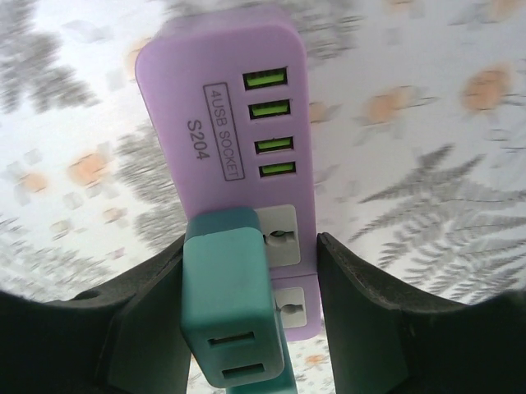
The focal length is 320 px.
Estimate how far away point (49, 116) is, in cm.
12.8
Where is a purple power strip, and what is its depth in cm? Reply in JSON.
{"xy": [191, 70], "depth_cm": 9.0}
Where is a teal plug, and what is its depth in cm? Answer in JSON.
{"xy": [228, 323], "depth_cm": 9.1}
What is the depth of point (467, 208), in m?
0.174
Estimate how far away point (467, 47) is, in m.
0.124
